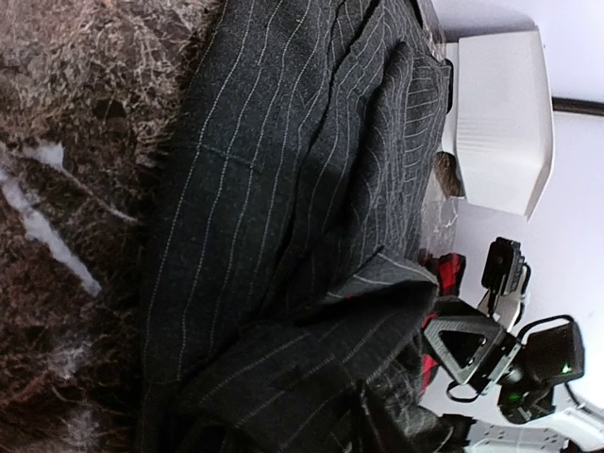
**Question:** Say whether the pinstripe cloth at column 283, row 188 is less than 4.4 centimetres from the pincer tips.
**Answer:** no

